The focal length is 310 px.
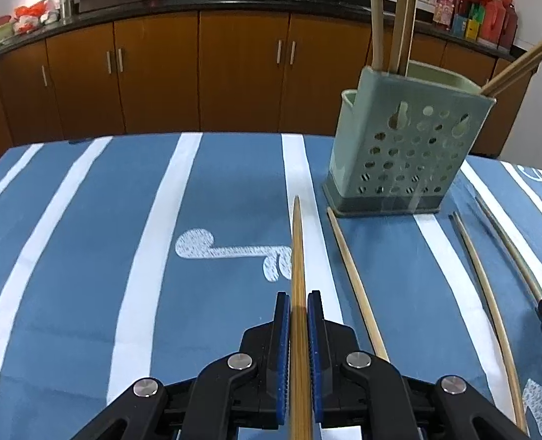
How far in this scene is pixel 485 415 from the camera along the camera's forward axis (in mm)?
47

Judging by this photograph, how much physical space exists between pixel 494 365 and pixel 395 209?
0.178m

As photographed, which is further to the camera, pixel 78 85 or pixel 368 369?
pixel 78 85

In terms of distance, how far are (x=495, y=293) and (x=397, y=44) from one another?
230 mm

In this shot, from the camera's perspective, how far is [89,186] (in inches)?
11.63

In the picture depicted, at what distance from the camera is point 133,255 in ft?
0.767

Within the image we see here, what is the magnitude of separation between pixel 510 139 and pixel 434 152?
1.980 metres

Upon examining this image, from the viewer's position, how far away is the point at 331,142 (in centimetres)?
39.0

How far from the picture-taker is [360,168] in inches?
9.77

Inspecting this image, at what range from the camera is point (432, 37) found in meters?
1.131

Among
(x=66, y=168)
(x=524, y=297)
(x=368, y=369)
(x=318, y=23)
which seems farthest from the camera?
(x=318, y=23)

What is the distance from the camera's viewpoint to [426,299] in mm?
218

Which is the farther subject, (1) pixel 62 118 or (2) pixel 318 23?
(1) pixel 62 118

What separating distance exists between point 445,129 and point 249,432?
270 mm

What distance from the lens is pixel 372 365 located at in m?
0.072

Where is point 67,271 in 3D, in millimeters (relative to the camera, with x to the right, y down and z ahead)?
(-173, 42, 214)

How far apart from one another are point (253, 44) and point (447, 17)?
4.377ft

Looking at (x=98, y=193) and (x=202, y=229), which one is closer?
(x=202, y=229)

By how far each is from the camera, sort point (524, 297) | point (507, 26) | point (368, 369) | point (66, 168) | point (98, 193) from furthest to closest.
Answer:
1. point (507, 26)
2. point (66, 168)
3. point (98, 193)
4. point (524, 297)
5. point (368, 369)

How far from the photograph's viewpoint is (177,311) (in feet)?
0.662

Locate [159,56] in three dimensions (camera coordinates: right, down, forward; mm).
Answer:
(-493, -698, 1120)

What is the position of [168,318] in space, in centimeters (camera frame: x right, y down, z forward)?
(-7.2, 6.7, 19.7)

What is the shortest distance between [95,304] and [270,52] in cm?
125.9
